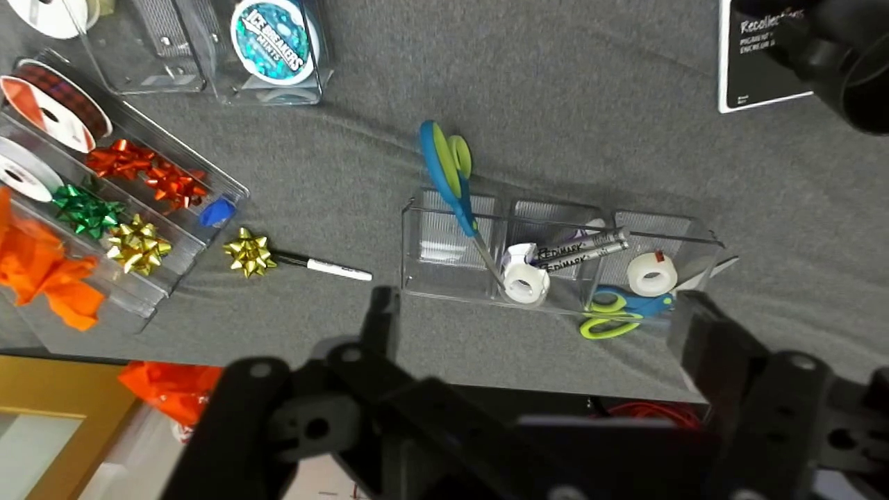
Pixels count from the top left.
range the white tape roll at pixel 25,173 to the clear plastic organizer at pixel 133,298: 22.5 cm.
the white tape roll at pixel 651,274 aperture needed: 5.7 cm.
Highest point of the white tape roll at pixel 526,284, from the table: 6.1 cm.
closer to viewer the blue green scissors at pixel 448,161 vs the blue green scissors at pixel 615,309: The blue green scissors at pixel 448,161.
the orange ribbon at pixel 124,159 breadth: 4.2 cm.
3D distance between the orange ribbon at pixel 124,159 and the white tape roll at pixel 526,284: 47.7 cm.
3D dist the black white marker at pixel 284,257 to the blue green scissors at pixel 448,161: 30.2 cm.
